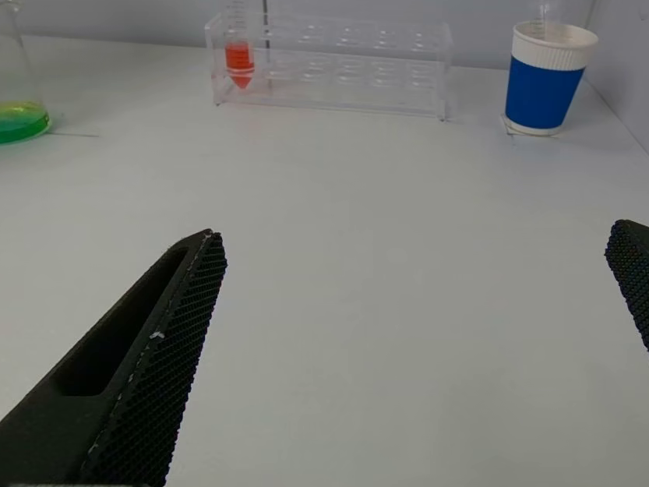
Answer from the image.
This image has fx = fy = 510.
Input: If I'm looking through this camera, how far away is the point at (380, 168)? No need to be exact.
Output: 43 centimeters.
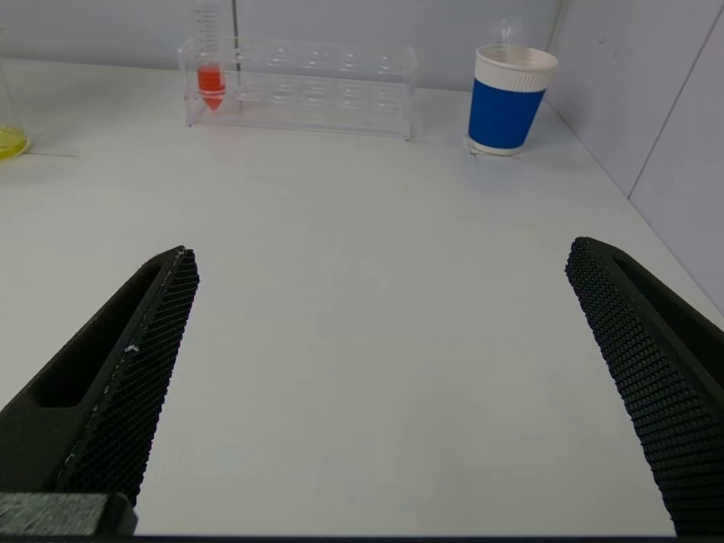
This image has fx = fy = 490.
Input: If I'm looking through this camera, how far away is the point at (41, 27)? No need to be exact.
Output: 62 centimeters.
